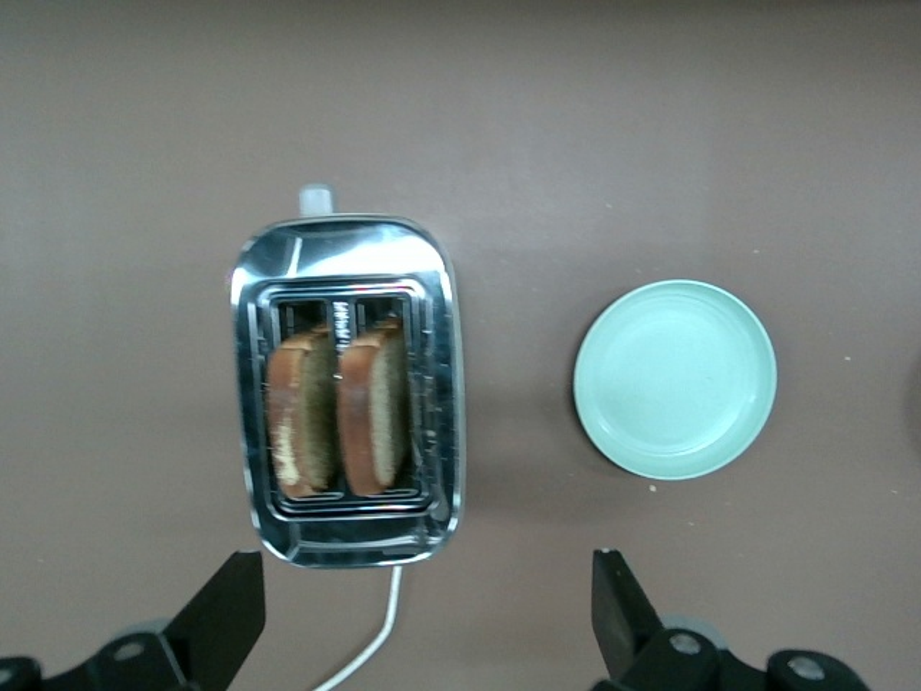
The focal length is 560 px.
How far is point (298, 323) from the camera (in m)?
0.388
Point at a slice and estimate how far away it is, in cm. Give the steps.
Position in the image: (302, 366)
Edge pixels: (301, 334), (301, 497)
Span in pixels = 497 − 334 = 163 px
True span ≈ 10.7 cm
Depth = focal length × true span / span in pixels = 560 × 10.7 / 163 = 36.8 cm
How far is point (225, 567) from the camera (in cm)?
13.8
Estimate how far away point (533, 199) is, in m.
0.547
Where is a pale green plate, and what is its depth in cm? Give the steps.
Position in the image: (677, 366)
Edge pixels: (574, 380), (776, 380)
Span in pixels = 776 − 574 = 202 px
True span ≈ 19.9 cm
Depth = focal length × true span / span in pixels = 560 × 19.9 / 202 = 55.2 cm
